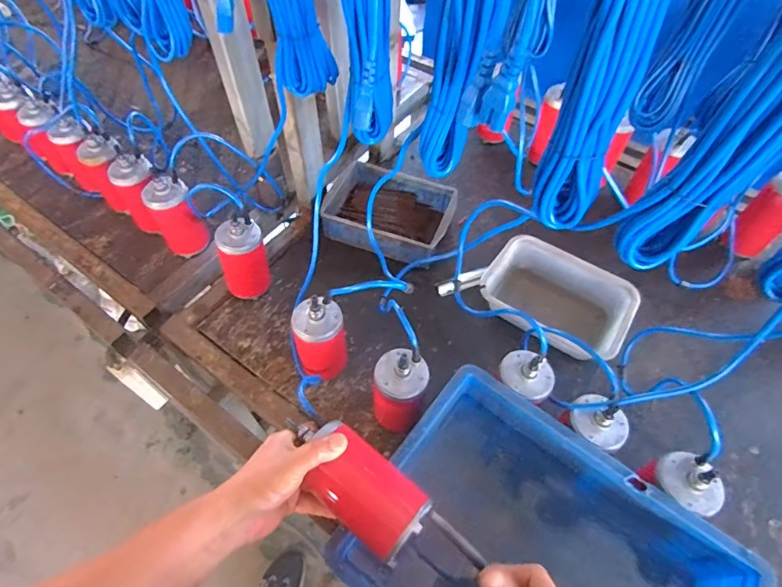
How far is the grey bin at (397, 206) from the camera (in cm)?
93.0
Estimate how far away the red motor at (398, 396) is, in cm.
65.0
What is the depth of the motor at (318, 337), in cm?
69.9
